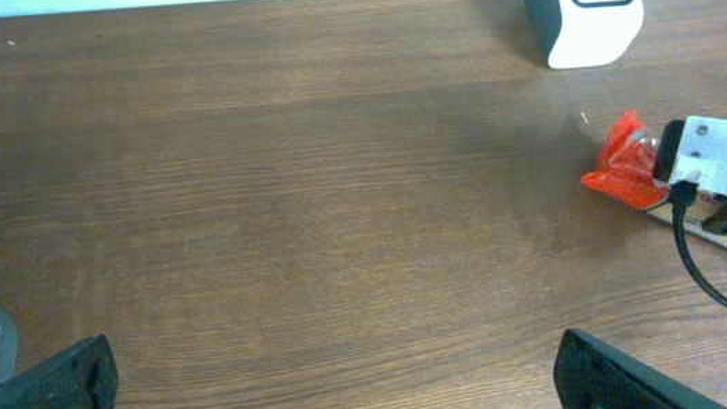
<question>From this vantage point, how far off is point x=32, y=207 (cm)? Use a full sentence.</question>
<answer>Point x=32, y=207 sits 36.8 cm from the camera.</answer>
<question>Give the depth of point x=53, y=398 relative to the camera. Use cm. Use a full sentence.</question>
<answer>The estimated depth of point x=53, y=398 from the camera is 7.4 cm.</answer>
<question>In this image, is point x=18, y=176 over 20 cm away from the camera? (yes/no)</question>
<answer>yes</answer>
<question>Depth reading at point x=534, y=343 (cm)? Use a full sentence.</question>
<answer>From the viewpoint of this photo, point x=534, y=343 is 37.2 cm away.</answer>
